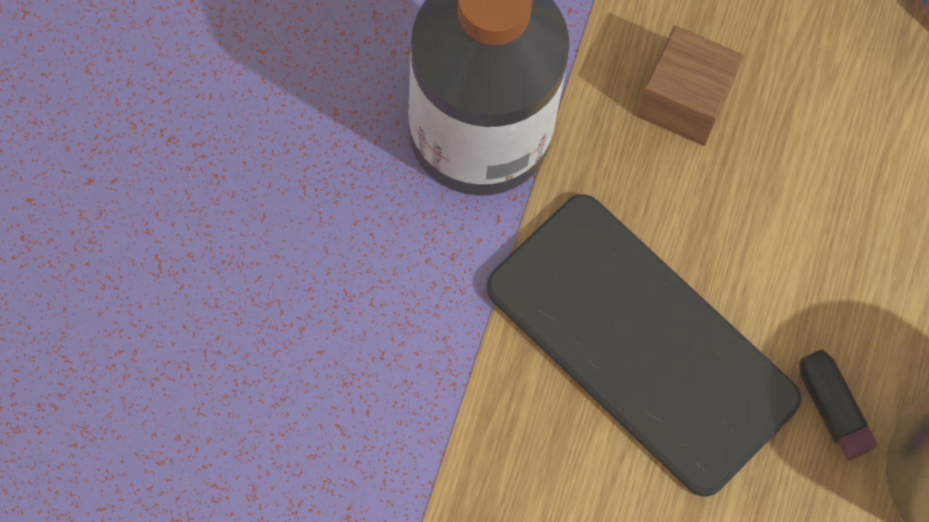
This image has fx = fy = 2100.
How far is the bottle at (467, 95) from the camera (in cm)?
93.0
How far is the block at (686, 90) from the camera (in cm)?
100.7
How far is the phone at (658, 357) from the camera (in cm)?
94.6
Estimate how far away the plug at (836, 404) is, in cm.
92.1
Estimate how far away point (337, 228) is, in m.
0.96
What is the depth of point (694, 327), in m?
0.94
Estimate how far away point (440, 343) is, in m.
0.95
